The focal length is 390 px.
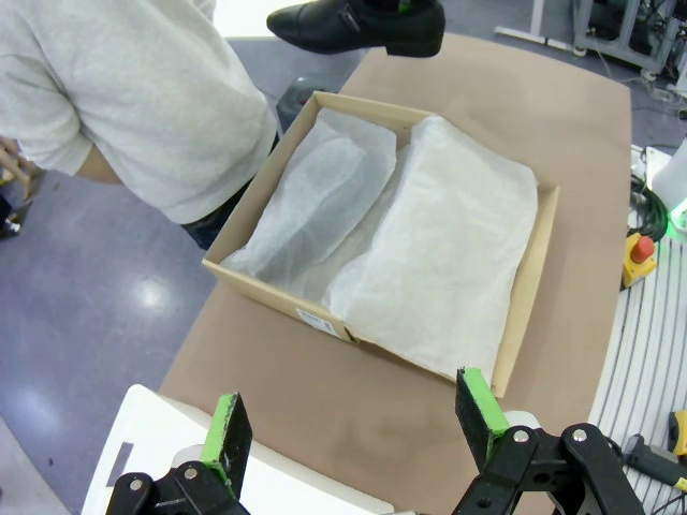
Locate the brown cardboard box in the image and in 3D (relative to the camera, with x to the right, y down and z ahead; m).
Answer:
(534,269), at (0.265, 0.008, 0.501)

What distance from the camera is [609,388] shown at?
1.773 feet

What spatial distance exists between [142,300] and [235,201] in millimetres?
1321

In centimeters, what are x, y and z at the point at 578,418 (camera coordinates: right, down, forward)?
(31.9, 21.2, 43.6)

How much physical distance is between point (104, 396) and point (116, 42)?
1.77 meters

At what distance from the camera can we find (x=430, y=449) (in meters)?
0.46

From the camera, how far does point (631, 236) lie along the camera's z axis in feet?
1.88

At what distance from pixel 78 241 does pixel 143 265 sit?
67.6cm

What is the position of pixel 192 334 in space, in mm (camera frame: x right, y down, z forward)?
(-245, 114, 592)

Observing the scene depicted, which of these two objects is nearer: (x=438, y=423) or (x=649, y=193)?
(x=438, y=423)

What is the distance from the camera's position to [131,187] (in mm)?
721

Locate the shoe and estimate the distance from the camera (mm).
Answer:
[354,24], 445 mm

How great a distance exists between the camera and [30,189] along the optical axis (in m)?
2.52

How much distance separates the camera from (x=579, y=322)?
488 mm

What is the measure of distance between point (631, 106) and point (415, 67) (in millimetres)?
1787

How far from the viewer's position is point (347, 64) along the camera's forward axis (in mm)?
2082

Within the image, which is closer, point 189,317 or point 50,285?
point 189,317

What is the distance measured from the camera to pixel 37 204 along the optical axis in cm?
240.2

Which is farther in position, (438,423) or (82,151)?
(82,151)
